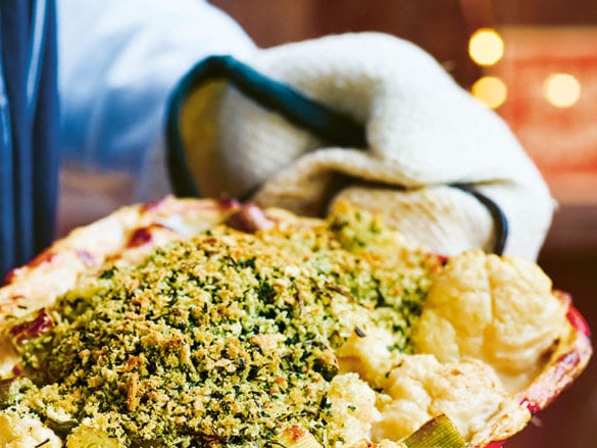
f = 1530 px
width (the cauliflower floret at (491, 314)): 5.8cm
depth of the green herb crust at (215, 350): 58.3cm
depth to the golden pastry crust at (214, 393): 57.5cm
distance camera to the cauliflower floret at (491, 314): 62.9cm
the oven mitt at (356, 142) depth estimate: 76.7cm
